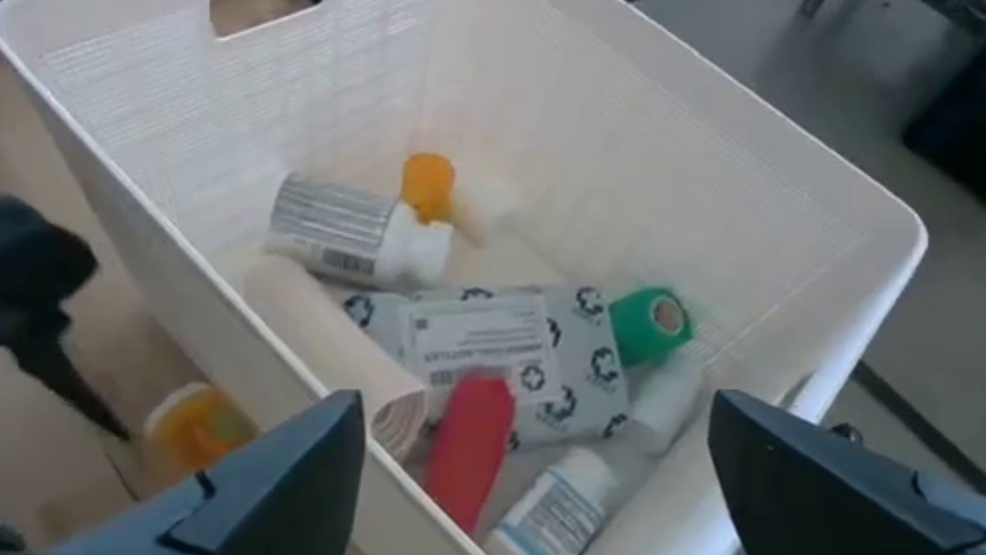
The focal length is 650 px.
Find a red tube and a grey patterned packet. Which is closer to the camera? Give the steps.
Red tube: pixel (466, 448), depth ≈ 38.4 cm
Grey patterned packet: pixel (495, 348), depth ≈ 43.2 cm
Compare the depths: 38.4 < 43.2
Closer: red tube
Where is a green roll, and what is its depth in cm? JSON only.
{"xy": [651, 326], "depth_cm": 44.1}
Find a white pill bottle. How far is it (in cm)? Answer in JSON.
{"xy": [338, 226], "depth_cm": 42.3}
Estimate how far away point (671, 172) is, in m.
0.412
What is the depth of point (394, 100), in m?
0.508
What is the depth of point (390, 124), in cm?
52.3
